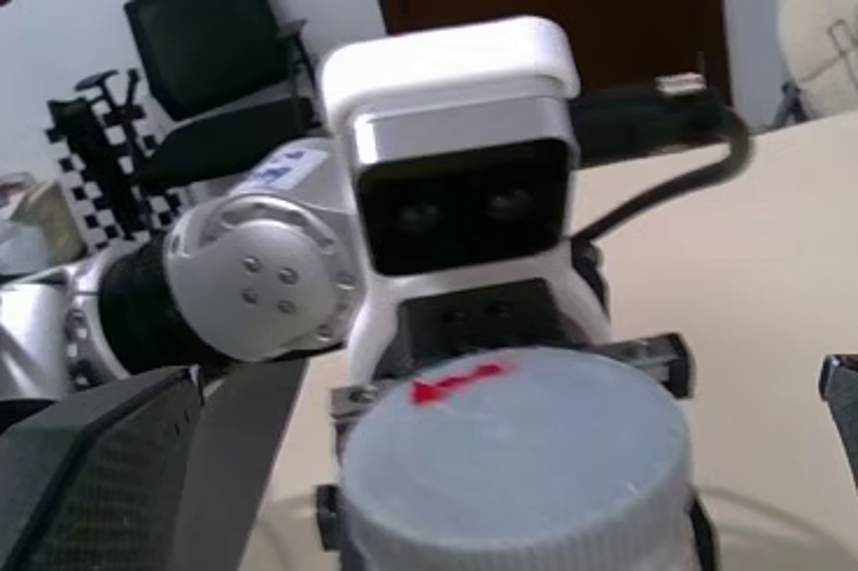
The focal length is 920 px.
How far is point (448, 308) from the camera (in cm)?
20.5
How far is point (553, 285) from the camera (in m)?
0.208
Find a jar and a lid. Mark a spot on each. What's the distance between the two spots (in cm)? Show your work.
Jar: pixel (518, 481), depth ≈ 11.7 cm
Lid: pixel (577, 488), depth ≈ 11.4 cm
Difference across the image ≈ 0.7 cm
Depth difference = 11.7 - 11.4 = 0.3 cm
Total distance = √(difference across the image² + depth difference²) = √(0.7² + 0.3²) = 0.8 cm
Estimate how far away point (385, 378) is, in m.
0.208
